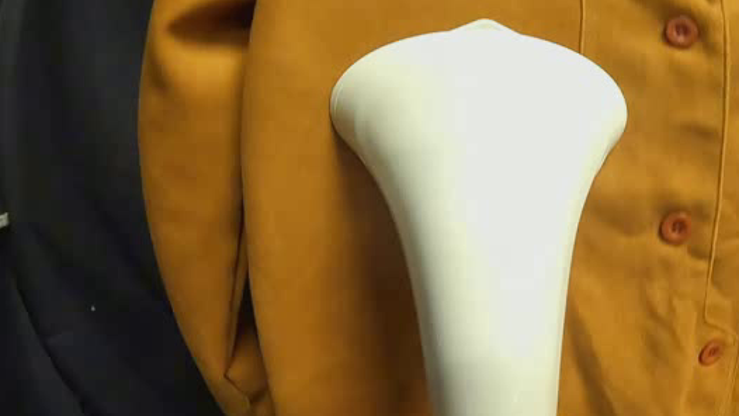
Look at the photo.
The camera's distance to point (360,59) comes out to 15.5 cm.
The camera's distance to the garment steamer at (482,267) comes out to 10.6 cm.
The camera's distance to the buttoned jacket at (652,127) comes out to 15.2 cm.
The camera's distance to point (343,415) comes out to 19.4 cm.
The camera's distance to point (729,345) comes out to 16.3 cm.
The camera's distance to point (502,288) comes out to 10.5 cm.
